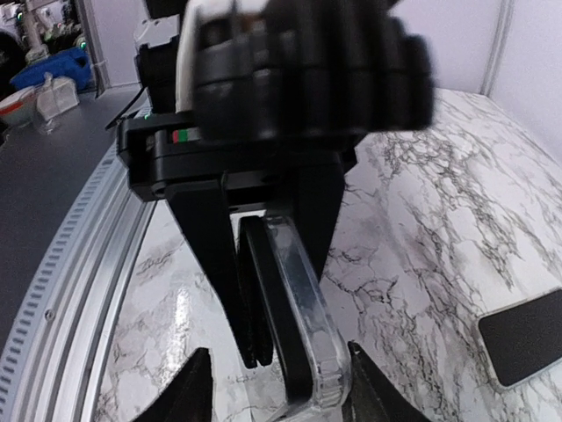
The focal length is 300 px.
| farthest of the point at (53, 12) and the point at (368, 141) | the point at (53, 12) |
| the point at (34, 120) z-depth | 528 mm |
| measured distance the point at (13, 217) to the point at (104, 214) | 177 mm |
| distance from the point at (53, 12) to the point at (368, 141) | 1269 mm |
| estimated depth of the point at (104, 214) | 327 mm |
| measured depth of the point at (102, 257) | 284 mm |
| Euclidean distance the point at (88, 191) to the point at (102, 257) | 131 mm |
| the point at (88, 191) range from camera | 362 mm |
